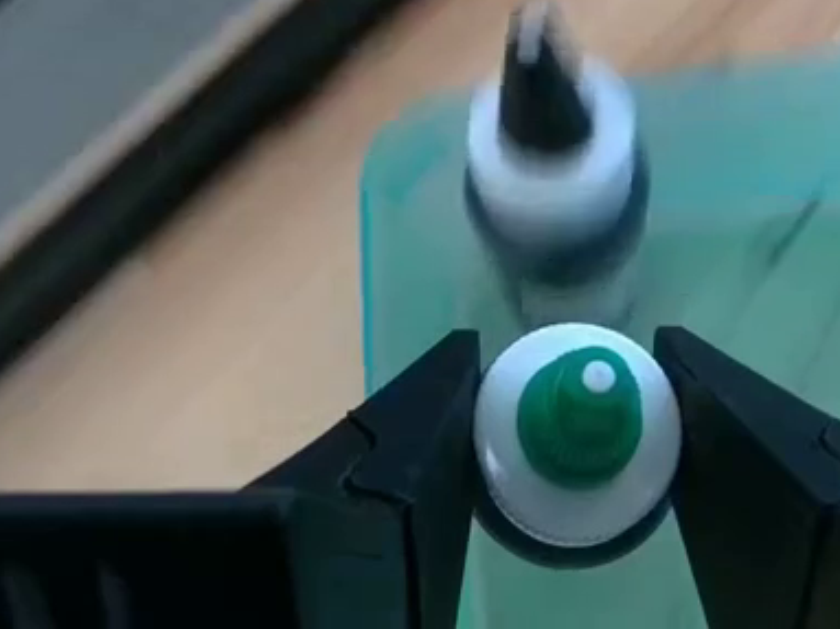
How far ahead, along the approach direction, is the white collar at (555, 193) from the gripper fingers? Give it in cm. The white collar at (555, 193): 0.7 centimeters.
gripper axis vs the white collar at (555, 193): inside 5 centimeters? yep
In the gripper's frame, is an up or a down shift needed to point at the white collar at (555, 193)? Move up.
